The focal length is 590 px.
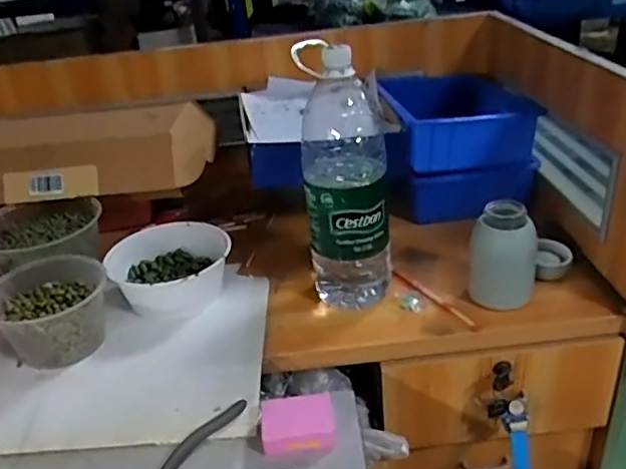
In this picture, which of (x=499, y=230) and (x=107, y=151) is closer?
(x=499, y=230)

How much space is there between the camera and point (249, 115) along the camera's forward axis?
108.6 cm

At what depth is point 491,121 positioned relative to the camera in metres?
0.879

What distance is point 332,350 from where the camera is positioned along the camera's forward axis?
0.720 metres

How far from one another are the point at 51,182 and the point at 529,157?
75.0 cm

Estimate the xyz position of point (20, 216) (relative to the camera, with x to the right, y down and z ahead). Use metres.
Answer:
(-0.440, -0.026, 0.887)

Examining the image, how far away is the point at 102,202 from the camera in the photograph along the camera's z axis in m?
0.935

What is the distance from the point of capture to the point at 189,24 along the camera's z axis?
266.8 cm

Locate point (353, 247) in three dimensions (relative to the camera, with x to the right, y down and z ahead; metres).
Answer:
(0.050, 0.016, 0.731)

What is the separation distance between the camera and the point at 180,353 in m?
0.711

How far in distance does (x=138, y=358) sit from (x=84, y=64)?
0.645 m

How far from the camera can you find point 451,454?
0.824 meters

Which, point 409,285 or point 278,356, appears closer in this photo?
point 278,356

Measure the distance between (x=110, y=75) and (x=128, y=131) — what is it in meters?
0.132

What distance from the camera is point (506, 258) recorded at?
2.427 feet

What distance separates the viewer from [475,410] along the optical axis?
0.764 m

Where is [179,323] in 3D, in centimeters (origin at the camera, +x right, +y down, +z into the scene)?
(-17.4, 11.5, 76.4)

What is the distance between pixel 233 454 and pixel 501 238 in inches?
15.66

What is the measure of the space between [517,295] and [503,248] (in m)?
0.088

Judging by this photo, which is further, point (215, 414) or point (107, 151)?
point (107, 151)

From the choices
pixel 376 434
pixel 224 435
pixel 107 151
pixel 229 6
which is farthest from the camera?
pixel 229 6

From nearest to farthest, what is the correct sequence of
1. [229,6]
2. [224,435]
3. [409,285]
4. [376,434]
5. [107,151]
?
[224,435], [376,434], [409,285], [107,151], [229,6]

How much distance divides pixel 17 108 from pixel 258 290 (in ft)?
2.308
